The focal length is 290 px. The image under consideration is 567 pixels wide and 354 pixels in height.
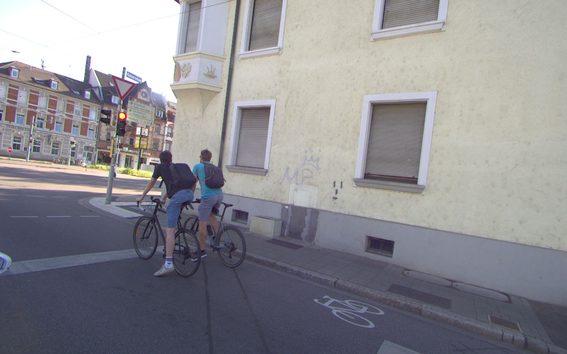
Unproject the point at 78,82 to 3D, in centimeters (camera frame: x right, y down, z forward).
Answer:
(-3896, -1860, 5510)

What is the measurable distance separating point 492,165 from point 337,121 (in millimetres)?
3315

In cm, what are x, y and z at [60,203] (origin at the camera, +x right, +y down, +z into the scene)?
(-714, 57, 928)

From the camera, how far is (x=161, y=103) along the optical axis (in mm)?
67995

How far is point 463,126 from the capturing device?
19.0 ft

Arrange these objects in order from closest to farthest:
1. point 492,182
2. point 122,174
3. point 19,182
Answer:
1. point 492,182
2. point 19,182
3. point 122,174

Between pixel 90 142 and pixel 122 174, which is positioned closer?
pixel 122 174

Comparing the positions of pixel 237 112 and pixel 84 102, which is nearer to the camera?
pixel 237 112

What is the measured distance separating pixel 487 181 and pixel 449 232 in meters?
1.16

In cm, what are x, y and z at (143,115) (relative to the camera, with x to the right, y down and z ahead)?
(-524, -248, 1081)

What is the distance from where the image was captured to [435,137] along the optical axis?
6014 millimetres

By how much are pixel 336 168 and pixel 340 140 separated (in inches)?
26.1

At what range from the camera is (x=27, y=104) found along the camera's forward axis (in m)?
45.4

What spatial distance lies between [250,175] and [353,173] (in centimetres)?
303

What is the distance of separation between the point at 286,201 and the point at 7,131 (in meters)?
55.7

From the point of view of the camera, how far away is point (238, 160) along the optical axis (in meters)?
8.93

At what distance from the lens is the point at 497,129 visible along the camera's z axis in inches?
217

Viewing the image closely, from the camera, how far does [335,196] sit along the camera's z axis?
279 inches

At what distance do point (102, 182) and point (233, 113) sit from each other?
15030 mm

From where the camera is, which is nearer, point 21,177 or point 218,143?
point 218,143

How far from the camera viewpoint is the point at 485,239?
5.47m

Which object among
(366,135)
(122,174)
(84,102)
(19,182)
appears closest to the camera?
(366,135)

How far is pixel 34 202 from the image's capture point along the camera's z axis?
29.0 feet
